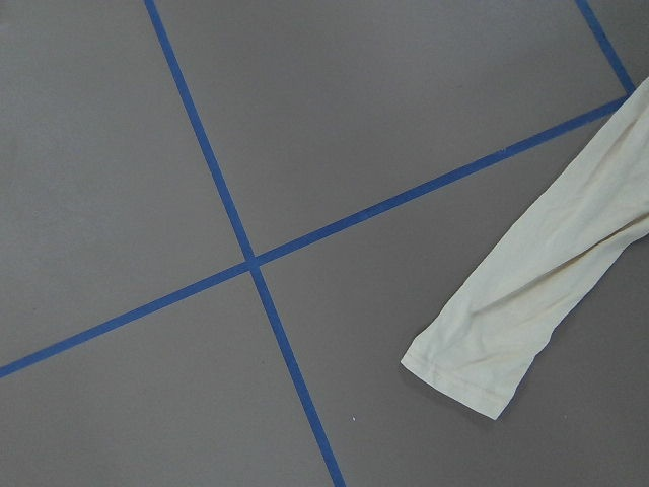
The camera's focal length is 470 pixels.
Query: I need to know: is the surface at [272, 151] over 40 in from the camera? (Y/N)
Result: N.
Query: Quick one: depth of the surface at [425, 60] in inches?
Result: 18.5 in.
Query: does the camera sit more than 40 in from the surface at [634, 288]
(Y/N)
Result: N.
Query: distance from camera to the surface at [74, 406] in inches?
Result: 18.3 in.
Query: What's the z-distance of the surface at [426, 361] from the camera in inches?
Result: 16.8 in.
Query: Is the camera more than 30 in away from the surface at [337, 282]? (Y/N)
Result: N.
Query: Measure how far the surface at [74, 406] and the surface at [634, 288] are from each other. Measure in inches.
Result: 21.3 in.
